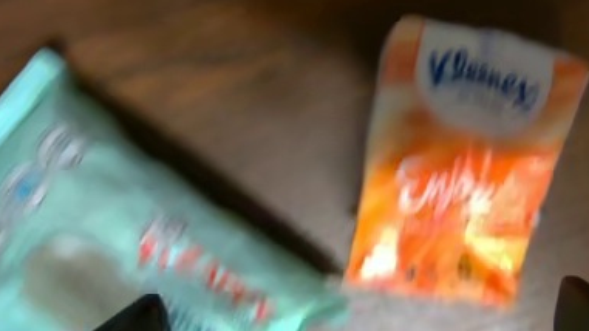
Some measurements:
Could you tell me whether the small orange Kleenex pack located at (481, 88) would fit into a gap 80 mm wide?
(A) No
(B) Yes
B
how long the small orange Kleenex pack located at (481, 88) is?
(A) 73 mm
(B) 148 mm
A
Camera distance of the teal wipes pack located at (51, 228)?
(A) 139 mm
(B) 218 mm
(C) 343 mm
A
